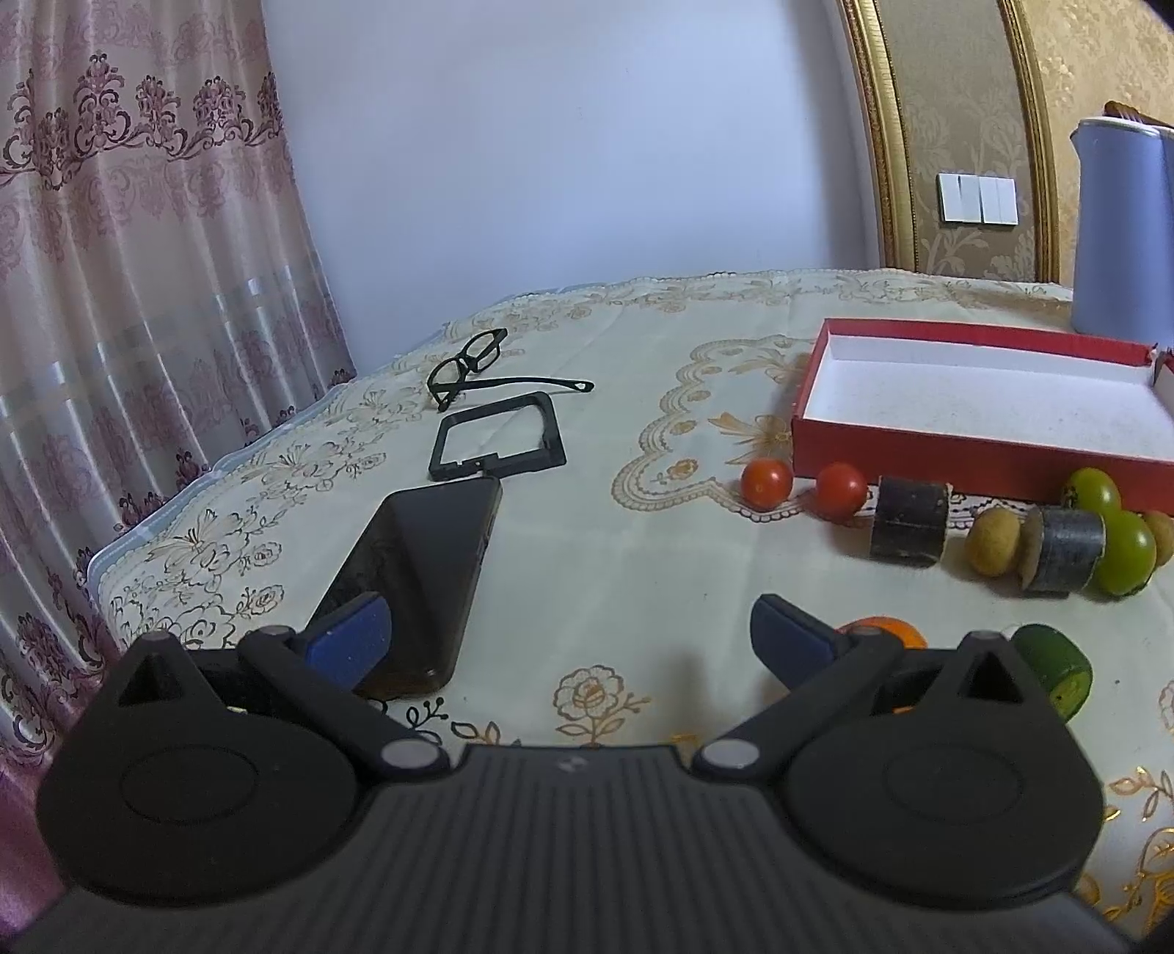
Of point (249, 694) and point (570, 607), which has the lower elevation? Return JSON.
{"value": "point (570, 607)"}
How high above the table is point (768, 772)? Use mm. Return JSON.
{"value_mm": 96}
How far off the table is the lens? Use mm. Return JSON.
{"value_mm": 161}
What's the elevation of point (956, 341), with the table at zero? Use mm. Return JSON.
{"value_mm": 21}
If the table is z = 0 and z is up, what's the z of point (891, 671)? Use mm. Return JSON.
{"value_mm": 82}
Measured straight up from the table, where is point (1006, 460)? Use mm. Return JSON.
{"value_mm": 24}
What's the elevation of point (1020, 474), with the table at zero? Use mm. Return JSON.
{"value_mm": 17}
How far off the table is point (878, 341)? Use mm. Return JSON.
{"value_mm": 18}
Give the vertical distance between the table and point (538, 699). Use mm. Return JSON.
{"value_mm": 0}
